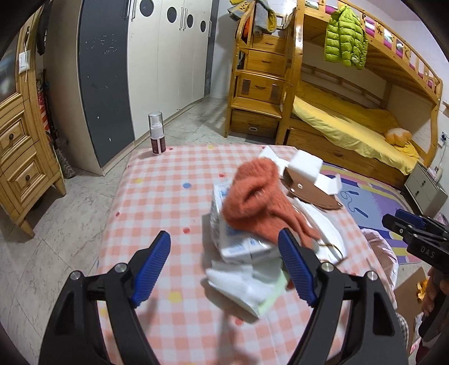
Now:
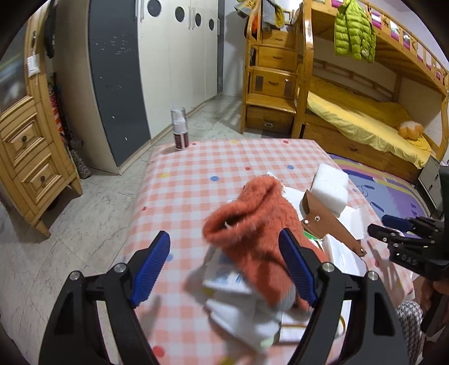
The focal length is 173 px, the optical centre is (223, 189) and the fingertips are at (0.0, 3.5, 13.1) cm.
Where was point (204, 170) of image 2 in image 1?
[177, 176]
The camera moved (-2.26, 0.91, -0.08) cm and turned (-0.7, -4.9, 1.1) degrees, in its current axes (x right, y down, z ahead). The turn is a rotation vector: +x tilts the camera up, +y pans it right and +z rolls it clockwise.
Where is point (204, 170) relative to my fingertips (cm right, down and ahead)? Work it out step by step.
Match in image 1: (177, 176)
Lens distortion: too large to triangulate
Depth: about 32.8 cm
Right of the camera = (x - centre x) * depth / focal length = (204 - 223) * 32.8 / 173 = -3.6 cm
Down from the camera = (y - centre y) * depth / focal length = (170 - 189) * 32.8 / 173 = -3.6 cm
From the fingertips = (right, down, depth) - fingertips = (-3.6, -3.6, 32.8) - (0.0, 3.5, 13.1) = (-3.6, -7.1, 19.7) cm
Between the fingers? no
